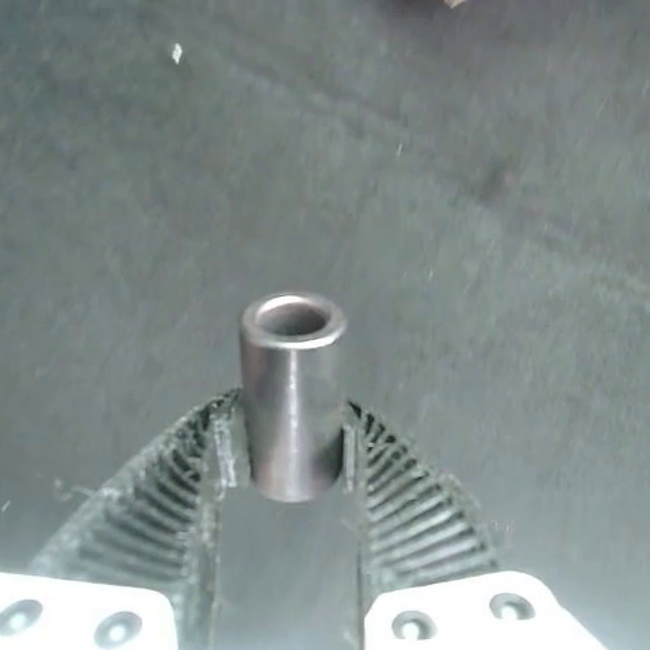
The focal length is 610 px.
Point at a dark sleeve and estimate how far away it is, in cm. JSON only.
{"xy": [294, 393], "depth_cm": 11.1}
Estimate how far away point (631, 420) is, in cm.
24.5
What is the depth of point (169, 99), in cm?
21.1
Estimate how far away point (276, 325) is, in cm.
12.2
